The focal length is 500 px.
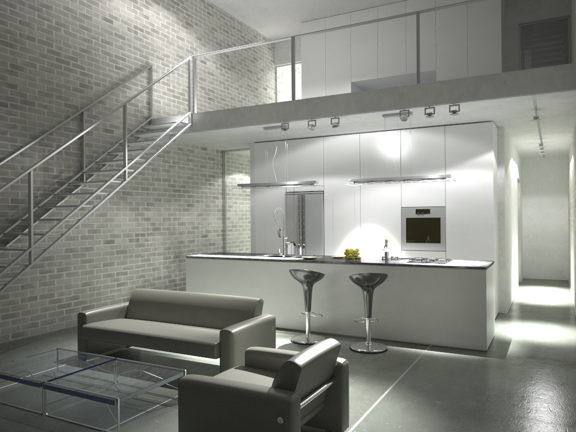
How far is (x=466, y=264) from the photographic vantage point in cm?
606

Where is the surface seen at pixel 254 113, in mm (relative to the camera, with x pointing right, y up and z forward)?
(-515, 1581, 7681)

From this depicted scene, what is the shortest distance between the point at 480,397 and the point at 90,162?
6.16m

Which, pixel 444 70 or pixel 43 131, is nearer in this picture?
pixel 43 131

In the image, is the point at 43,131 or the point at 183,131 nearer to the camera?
the point at 43,131

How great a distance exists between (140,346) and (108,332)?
462mm

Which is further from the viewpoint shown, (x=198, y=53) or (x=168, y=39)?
(x=198, y=53)

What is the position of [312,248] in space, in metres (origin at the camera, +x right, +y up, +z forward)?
(0.43, -0.58, 8.84)

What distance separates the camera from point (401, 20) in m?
10.3

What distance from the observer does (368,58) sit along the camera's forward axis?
417 inches

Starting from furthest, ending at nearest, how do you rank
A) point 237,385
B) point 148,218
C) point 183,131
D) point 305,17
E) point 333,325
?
1. point 305,17
2. point 148,218
3. point 183,131
4. point 333,325
5. point 237,385

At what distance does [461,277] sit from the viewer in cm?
587

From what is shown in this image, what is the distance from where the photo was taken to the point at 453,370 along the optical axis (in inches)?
200

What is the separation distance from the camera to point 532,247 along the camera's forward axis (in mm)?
12343

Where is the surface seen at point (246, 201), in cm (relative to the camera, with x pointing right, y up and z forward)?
(-85, 30, 1030)

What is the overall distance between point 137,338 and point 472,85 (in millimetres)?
4895

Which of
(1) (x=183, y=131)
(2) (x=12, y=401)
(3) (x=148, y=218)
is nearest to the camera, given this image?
(2) (x=12, y=401)

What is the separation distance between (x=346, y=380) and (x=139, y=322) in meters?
2.87

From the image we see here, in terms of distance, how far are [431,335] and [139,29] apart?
6744 millimetres

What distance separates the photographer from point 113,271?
7.93m

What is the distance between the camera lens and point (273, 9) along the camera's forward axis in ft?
34.8

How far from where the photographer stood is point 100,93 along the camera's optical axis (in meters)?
7.74

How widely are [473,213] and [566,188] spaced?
5889 millimetres
